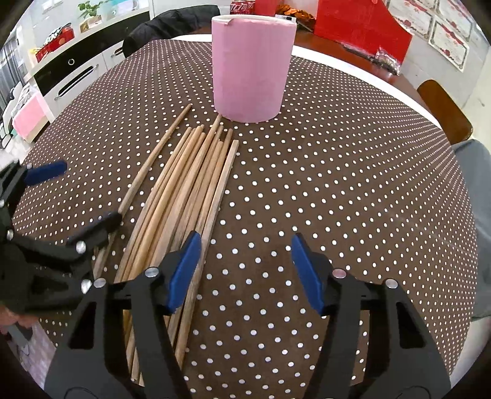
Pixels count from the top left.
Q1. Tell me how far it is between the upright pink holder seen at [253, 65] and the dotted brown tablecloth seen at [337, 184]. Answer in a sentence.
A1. The 3D distance between the upright pink holder seen at [253, 65] and the dotted brown tablecloth seen at [337, 184] comes to 5.1 in.

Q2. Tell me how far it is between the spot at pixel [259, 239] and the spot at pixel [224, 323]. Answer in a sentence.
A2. The 3D distance between the spot at pixel [259, 239] and the spot at pixel [224, 323] comes to 2.6 in.

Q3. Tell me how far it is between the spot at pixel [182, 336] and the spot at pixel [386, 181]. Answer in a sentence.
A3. The 3D distance between the spot at pixel [182, 336] and the spot at pixel [386, 181] comes to 9.2 in.

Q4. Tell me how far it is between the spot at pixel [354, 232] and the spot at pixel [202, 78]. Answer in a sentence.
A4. The 3D distance between the spot at pixel [354, 232] and the spot at pixel [202, 78] comes to 11.2 in.

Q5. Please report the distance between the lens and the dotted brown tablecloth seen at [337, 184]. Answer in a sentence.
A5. The z-distance from the camera to the dotted brown tablecloth seen at [337, 184] is 6.3 in.

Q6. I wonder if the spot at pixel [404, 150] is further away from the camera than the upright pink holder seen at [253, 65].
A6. Yes.

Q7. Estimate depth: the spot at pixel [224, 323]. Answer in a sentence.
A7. The picture puts the spot at pixel [224, 323] at a depth of 4.0 in.

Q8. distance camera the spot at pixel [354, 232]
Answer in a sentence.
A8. Looking through the camera, the spot at pixel [354, 232] is about 5.4 in away.

